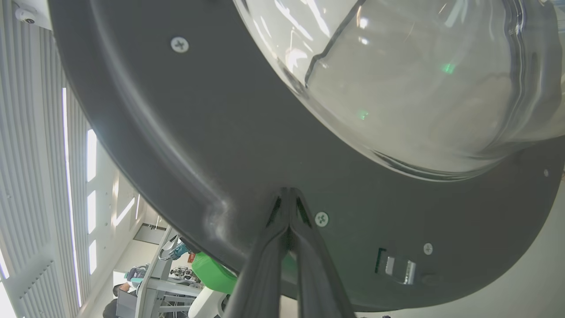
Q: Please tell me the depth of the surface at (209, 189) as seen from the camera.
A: That's 8.5 centimetres.
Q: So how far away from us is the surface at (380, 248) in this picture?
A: It's about 10.4 centimetres away.
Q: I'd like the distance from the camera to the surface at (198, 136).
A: Depth: 8.3 centimetres.
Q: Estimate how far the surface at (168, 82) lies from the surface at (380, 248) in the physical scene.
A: roughly 11.7 centimetres
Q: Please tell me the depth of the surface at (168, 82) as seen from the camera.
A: I'd say 8.3 centimetres.
